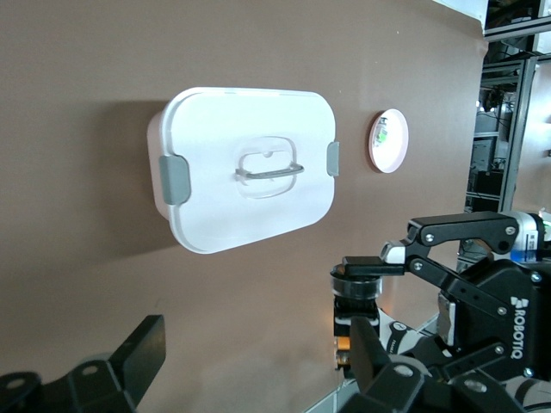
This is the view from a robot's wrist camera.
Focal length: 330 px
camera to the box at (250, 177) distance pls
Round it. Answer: Roughly 50 centimeters
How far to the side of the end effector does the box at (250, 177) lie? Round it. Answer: 3 centimeters left
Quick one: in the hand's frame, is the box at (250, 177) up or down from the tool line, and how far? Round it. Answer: 8 centimeters up
